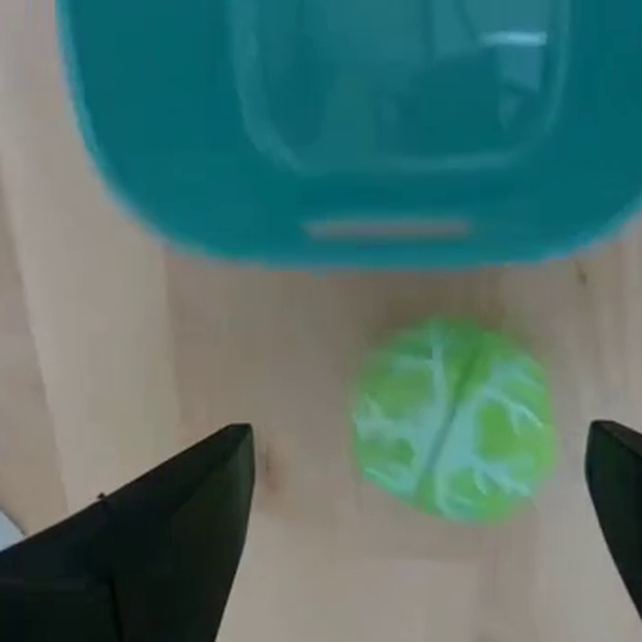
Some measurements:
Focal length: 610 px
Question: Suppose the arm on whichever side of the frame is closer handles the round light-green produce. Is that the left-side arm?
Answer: no

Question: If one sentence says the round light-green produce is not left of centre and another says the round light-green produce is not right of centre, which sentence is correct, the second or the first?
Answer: the first

